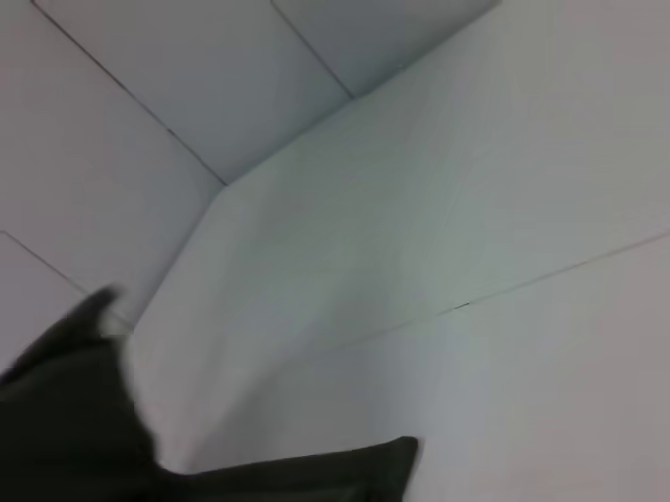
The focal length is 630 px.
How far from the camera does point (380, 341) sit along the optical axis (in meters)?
0.533

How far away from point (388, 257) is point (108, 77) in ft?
2.704

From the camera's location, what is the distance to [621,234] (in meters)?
0.424

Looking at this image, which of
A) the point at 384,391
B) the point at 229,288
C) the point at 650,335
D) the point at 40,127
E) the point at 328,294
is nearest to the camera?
the point at 650,335

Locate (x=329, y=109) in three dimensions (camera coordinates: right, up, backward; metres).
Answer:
(-0.021, 0.255, -1.121)

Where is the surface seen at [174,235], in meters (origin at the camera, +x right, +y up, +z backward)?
(-0.321, 0.033, -1.224)

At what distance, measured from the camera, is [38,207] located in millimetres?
1041

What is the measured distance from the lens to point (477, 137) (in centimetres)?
66.8

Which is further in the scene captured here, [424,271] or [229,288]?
[229,288]

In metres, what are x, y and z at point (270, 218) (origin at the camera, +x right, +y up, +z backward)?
(-0.109, 0.054, -0.976)

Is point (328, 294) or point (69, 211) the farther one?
point (69, 211)

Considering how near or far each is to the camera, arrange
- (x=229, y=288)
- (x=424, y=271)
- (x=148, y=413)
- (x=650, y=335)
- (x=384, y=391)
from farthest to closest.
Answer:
1. (x=229, y=288)
2. (x=148, y=413)
3. (x=424, y=271)
4. (x=384, y=391)
5. (x=650, y=335)

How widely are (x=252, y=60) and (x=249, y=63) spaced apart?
0.010 meters

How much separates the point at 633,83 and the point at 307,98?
2.208 feet

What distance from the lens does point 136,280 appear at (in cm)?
113.9

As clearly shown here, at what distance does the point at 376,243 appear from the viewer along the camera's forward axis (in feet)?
2.179

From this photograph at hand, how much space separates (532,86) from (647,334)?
1.231 feet

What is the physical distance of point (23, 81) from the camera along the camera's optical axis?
1075mm

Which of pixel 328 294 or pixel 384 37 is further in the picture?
pixel 384 37

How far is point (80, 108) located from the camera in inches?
45.01

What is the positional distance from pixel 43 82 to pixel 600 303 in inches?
40.50

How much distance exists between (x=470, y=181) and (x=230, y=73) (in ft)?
2.149

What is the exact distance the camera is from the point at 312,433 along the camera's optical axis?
1.675 feet
